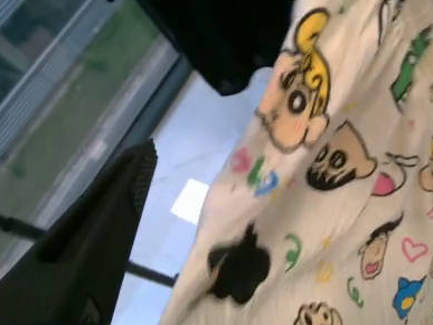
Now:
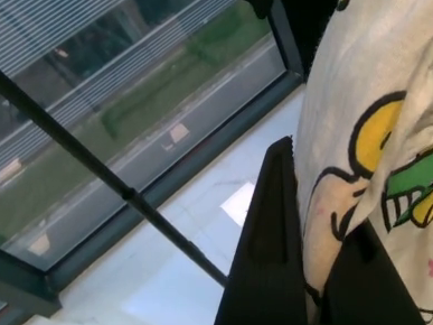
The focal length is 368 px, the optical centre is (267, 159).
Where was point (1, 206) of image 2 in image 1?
out of view
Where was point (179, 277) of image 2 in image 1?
[150, 294]
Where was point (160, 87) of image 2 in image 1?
[70, 112]
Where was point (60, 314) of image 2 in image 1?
out of view
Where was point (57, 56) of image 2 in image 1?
out of view
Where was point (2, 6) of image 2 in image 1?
out of view
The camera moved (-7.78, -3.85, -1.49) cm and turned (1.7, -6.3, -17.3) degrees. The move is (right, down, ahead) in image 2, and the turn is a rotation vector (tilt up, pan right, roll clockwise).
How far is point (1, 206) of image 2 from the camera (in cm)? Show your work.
Same point in image 1: out of view, so can't triangulate
Depth ≈ 123.9 cm
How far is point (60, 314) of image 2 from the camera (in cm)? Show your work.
Same point in image 1: out of view, so can't triangulate
Depth ≈ 135.8 cm
